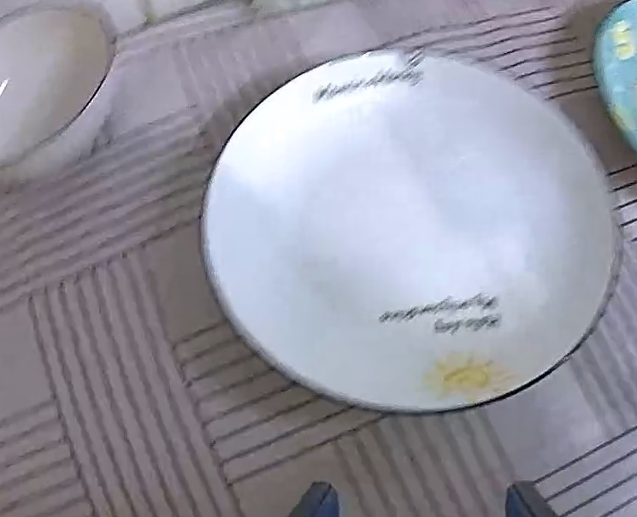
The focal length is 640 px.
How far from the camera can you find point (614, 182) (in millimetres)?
356

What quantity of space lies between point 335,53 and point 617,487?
30.9cm

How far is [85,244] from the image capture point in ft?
1.159

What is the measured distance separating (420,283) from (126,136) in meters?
0.202

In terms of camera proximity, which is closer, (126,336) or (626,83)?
(126,336)

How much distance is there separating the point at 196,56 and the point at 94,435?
9.62 inches

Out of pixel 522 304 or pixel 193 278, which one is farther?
pixel 193 278

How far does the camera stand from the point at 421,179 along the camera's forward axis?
35.4 cm

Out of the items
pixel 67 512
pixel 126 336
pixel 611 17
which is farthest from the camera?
pixel 611 17

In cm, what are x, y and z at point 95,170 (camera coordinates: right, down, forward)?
(-13.7, -5.6, 37.4)

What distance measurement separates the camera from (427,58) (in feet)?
1.151

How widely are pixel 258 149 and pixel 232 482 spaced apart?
17.2 cm

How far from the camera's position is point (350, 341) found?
0.302 metres

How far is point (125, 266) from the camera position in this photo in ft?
1.136

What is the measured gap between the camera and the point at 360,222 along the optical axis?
13.47 inches

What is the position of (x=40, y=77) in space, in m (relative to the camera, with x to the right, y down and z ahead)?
(-0.181, -0.121, 0.376)

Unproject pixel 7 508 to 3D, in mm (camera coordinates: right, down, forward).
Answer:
(-171, 124, 295)

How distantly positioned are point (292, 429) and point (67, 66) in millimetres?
265

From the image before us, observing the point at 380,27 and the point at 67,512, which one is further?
the point at 380,27

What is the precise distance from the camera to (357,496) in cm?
29.0

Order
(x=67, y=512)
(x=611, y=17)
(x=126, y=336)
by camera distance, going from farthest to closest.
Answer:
(x=611, y=17) > (x=126, y=336) > (x=67, y=512)

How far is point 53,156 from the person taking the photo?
328 millimetres

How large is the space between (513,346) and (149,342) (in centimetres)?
18.5
